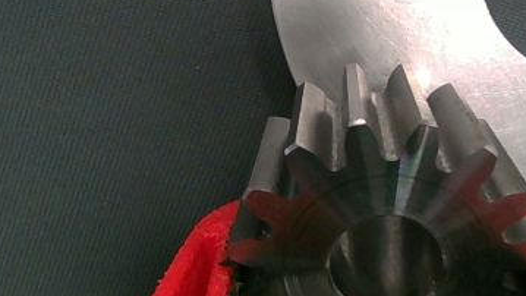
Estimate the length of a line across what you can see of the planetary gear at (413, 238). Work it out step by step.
Real size ≈ 3.8 cm
Endpoints: (248, 188), (518, 271)
Apparent size = √((518 - 248)² + (271 - 188)²) = 282 px
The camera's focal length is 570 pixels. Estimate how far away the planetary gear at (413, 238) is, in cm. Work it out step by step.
Depth = focal length × real size / apparent size = 570 × 3.8 / 282 = 7.7 cm
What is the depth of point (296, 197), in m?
0.073
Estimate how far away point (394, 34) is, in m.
0.117
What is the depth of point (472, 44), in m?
0.117
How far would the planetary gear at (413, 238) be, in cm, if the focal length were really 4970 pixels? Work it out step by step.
Depth = focal length × real size / apparent size = 4970 × 3.8 / 282 = 67.0 cm
